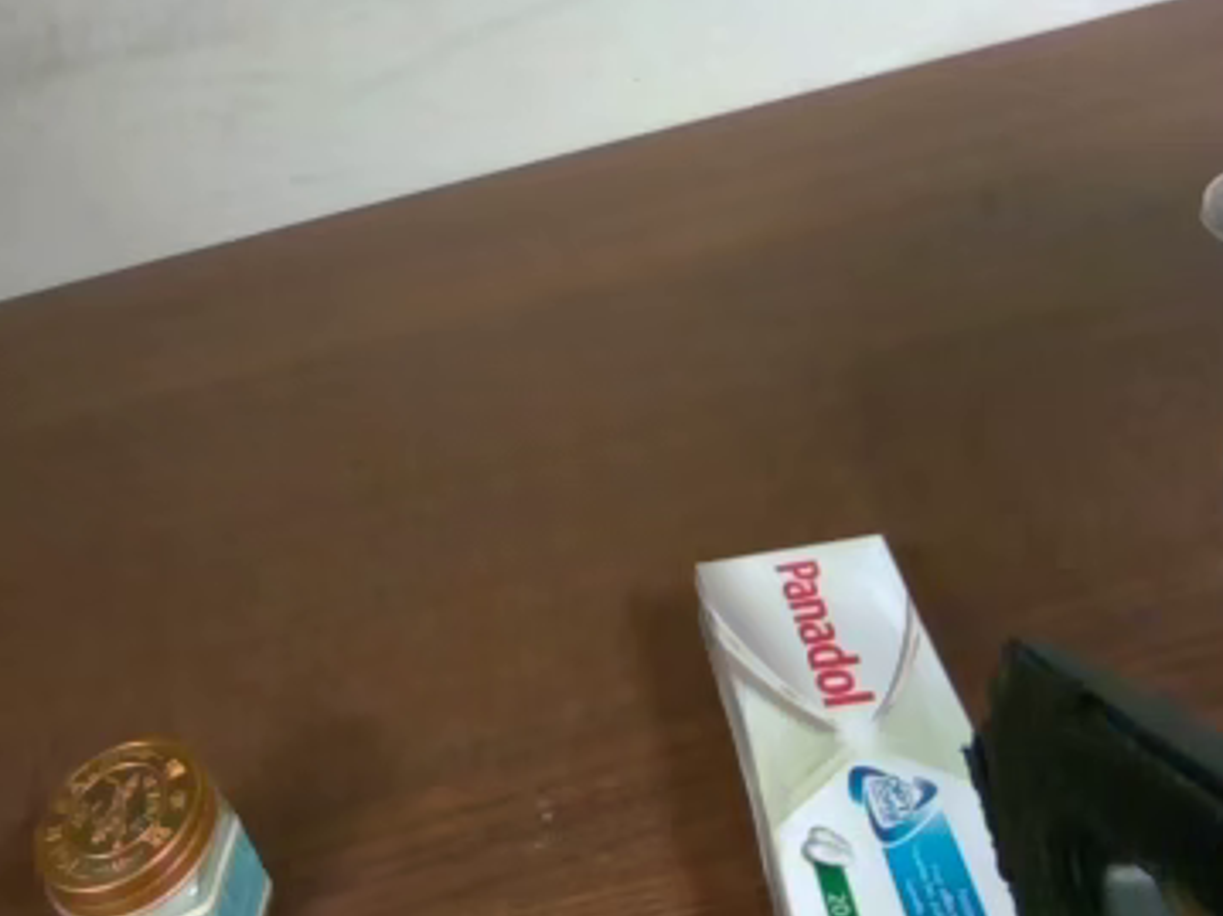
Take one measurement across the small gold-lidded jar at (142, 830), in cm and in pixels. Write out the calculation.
Actual size ≈ 4.4 cm
Opposite edges: (39, 830), (240, 830)
Size in the image = 240 − 39 = 201 px
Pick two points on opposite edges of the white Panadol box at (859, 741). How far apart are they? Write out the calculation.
Actual size ≈ 5.0 cm
Opposite edges: (744, 771), (965, 715)
Size in the image = √((965 − 744)² + (771 − 715)²) = 228 px
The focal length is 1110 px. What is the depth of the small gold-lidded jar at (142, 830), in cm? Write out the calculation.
Distance = focal length × actual size ÷ size in the image = 1110 × 4.4 ÷ 201 = 24.3 cm
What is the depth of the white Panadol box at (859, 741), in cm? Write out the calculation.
Distance = focal length × actual size ÷ size in the image = 1110 × 5.0 ÷ 228 = 24.3 cm
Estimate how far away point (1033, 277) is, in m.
0.428
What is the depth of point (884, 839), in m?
0.222
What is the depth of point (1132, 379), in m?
0.365
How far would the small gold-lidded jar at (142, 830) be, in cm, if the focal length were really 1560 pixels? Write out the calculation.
Distance = focal length × actual size ÷ size in the image = 1560 × 4.4 ÷ 201 = 34.1 cm
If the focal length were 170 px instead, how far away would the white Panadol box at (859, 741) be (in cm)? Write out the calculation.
Distance = focal length × actual size ÷ size in the image = 170 × 5.0 ÷ 228 = 3.7 cm
